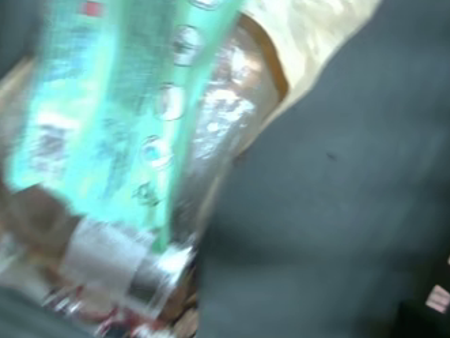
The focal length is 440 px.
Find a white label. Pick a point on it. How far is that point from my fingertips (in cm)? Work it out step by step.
Where the fingertips would meet: pixel (171, 318), depth ≈ 9.5 cm
White label: pixel (109, 248), depth ≈ 19.0 cm
Forward = object depth - fingertip depth = 19.0 - 9.5 = 9.5 cm
Right of the fingertips ≈ -2.8 cm
Down from the fingertips ≈ 0.4 cm
Total distance = √(forward² + right² + down²) = √(9.5² + (-2.8)² + 0.4²) = 9.9 cm
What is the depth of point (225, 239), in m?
0.220
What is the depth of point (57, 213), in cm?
19.7
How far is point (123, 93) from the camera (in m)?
0.158
